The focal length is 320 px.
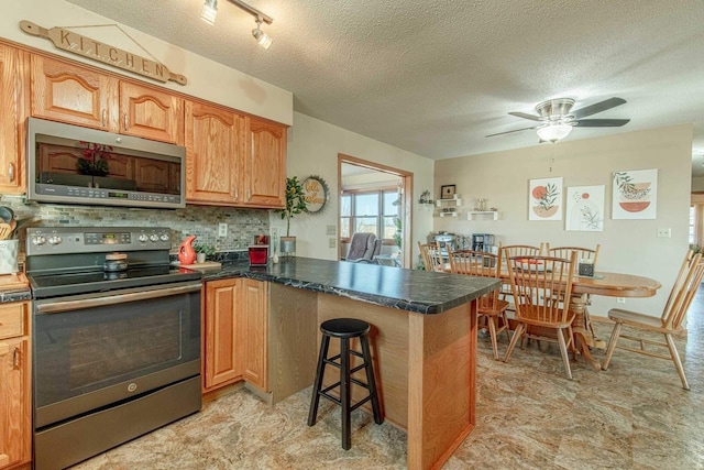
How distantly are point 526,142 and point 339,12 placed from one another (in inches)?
143

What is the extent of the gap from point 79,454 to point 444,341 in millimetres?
1878

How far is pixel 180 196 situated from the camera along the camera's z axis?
2152mm

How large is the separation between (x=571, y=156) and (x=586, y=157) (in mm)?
174

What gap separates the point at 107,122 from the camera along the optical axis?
1.89m

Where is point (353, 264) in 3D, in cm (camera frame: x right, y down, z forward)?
(1, 23, 249)

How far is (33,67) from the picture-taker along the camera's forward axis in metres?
1.67

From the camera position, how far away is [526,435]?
183cm

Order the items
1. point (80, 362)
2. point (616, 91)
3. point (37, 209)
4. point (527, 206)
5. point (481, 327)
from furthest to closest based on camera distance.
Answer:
point (527, 206)
point (481, 327)
point (616, 91)
point (37, 209)
point (80, 362)

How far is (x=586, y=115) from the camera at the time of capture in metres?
2.76

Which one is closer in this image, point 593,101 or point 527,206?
point 593,101

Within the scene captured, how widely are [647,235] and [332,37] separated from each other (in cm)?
426

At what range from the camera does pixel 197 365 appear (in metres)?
1.97

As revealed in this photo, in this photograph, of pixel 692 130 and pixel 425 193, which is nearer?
pixel 692 130

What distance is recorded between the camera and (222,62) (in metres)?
2.36

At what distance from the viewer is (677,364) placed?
2.42 m

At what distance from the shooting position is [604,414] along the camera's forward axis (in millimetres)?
2043

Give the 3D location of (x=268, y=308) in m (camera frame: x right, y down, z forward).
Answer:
(-0.54, 0.48, 2.08)

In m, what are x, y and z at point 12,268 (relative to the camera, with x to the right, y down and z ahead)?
(-1.80, 0.18, 1.70)

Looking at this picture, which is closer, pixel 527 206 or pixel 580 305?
pixel 580 305

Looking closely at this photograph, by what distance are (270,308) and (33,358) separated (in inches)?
43.8

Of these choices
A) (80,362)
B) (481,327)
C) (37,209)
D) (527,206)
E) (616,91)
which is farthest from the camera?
(527,206)

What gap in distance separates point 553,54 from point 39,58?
310 cm
